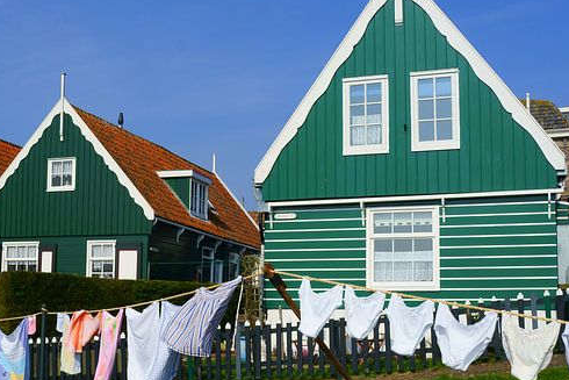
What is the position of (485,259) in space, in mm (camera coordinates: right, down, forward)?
(4624, 1606, 17947)

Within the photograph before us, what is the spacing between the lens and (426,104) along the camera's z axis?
18518 mm

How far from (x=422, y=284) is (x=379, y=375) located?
546 cm

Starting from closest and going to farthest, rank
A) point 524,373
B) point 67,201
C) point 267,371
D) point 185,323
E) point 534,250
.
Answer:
point 524,373
point 185,323
point 267,371
point 534,250
point 67,201

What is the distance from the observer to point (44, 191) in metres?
26.6

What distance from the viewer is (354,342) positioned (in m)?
11.3

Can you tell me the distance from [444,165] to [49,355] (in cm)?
975

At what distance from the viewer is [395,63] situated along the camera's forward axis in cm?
1871

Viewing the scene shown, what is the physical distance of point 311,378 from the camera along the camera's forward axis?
13.3 metres

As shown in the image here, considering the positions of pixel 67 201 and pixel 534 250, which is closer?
pixel 534 250

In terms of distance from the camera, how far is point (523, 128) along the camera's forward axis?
18.0m

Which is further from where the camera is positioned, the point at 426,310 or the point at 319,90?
the point at 319,90

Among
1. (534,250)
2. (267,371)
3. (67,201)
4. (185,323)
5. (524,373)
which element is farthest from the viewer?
(67,201)

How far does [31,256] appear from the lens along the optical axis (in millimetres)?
26561

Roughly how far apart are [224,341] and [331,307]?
762 centimetres

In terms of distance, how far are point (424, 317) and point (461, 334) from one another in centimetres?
63

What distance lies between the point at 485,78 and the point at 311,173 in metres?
4.61

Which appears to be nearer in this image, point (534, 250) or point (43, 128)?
point (534, 250)

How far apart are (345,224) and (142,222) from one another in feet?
29.9

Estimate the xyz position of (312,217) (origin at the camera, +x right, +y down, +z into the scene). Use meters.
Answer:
(0.70, 0.69, 19.22)

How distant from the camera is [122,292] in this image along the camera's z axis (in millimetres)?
21653

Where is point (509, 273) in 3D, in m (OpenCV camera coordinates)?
(5.15, 1.92, 17.93)

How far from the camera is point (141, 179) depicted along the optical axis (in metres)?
27.1
